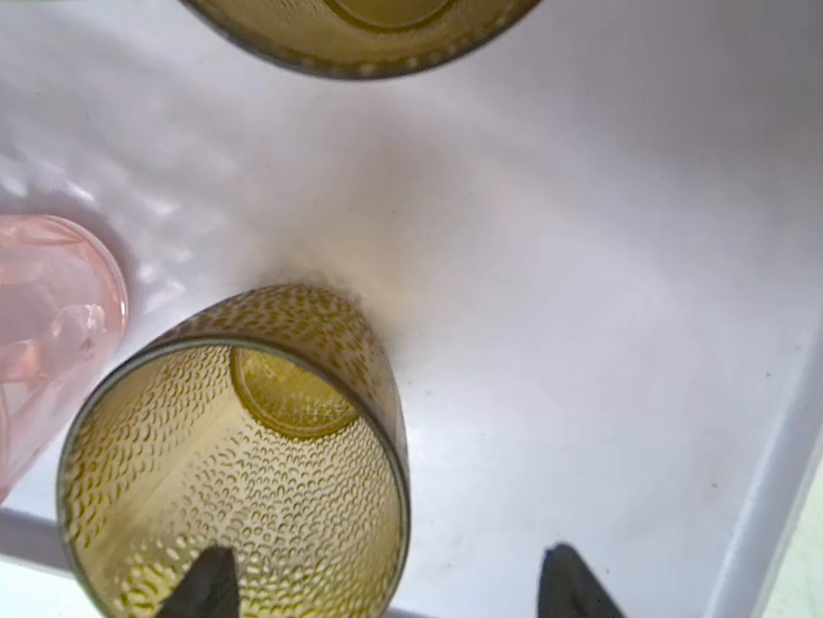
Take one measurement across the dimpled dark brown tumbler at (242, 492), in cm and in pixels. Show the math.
Actual size: about 7.6 cm
Endpoints: (67, 546), (403, 443)
Size in the image = sqrt((403 - 67)^2 + (546 - 443)^2) = 351 px
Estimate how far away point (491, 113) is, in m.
0.185
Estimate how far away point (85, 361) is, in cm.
17.1
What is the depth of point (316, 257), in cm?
19.6
